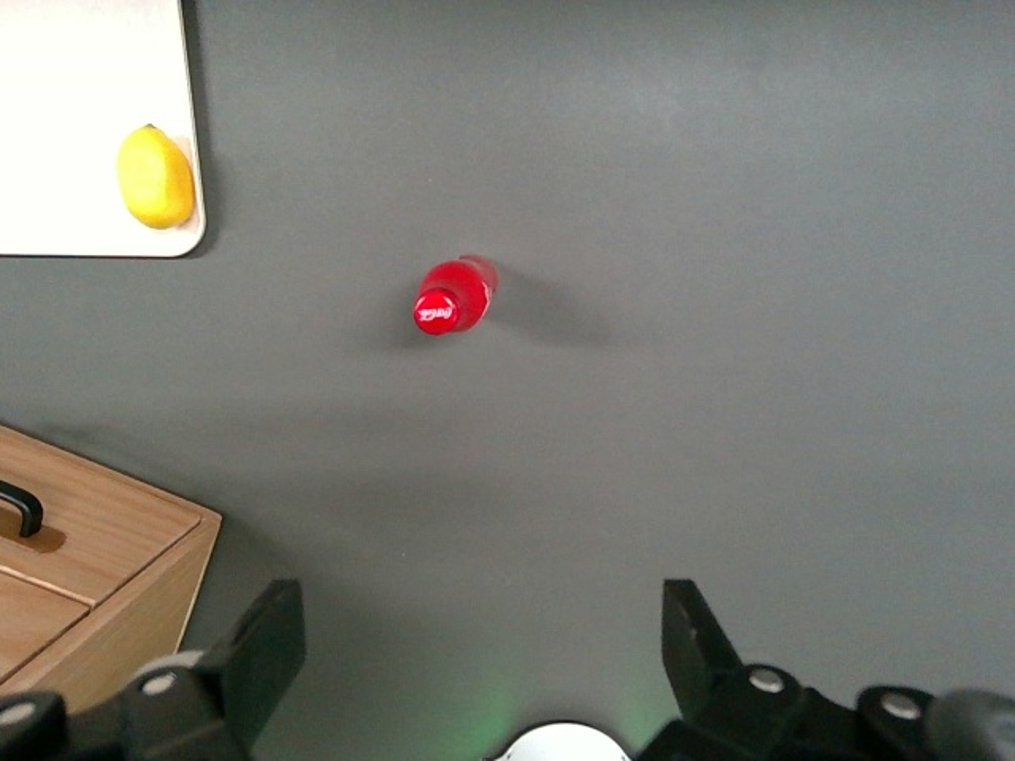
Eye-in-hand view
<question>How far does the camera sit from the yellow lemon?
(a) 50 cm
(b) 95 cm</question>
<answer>a</answer>
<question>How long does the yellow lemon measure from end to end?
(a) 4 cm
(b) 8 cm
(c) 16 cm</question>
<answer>b</answer>
